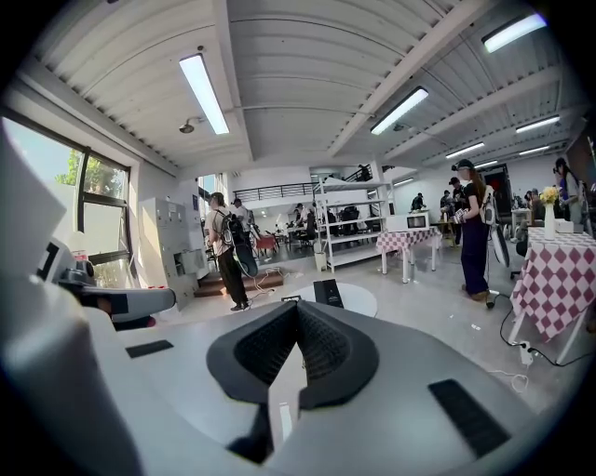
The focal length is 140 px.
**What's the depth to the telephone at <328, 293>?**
approximately 63 cm

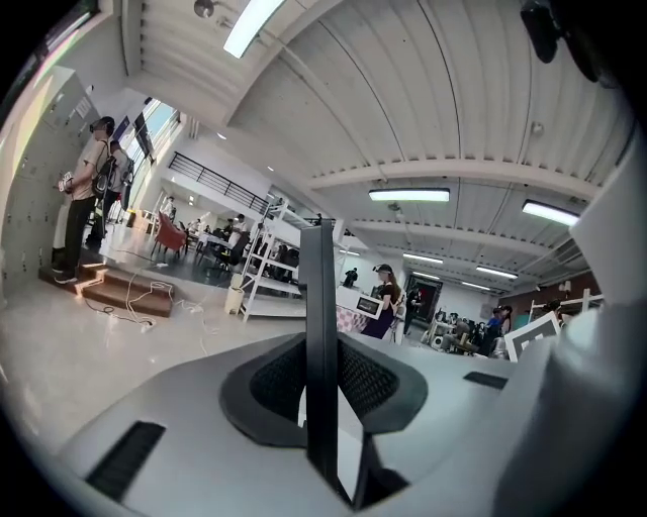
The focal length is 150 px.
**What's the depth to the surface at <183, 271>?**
approximately 215 cm

